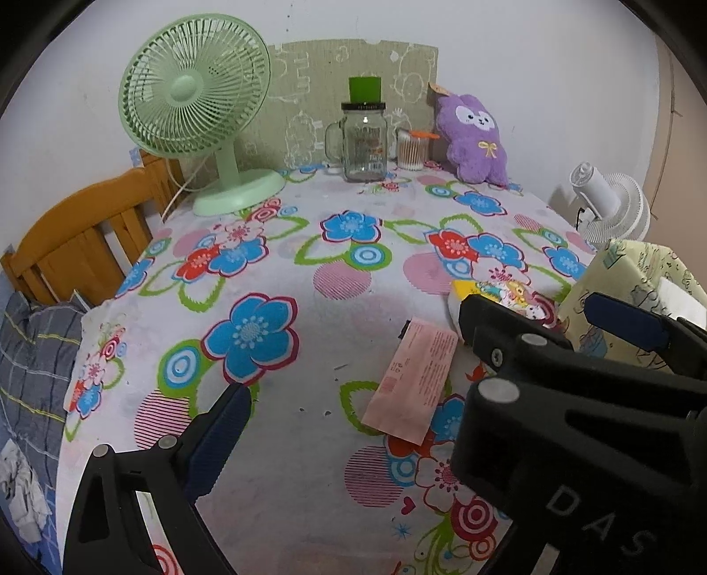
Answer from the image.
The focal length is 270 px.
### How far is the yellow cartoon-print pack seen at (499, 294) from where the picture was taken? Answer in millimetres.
193 millimetres

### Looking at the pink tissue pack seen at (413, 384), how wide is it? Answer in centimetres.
3.9 centimetres

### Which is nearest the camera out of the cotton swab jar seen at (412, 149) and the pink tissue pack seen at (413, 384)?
The pink tissue pack

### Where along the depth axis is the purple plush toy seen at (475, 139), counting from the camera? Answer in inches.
15.6 inches

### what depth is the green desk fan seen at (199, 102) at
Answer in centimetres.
21.4 centimetres

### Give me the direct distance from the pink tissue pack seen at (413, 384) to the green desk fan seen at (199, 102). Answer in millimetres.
374 millimetres

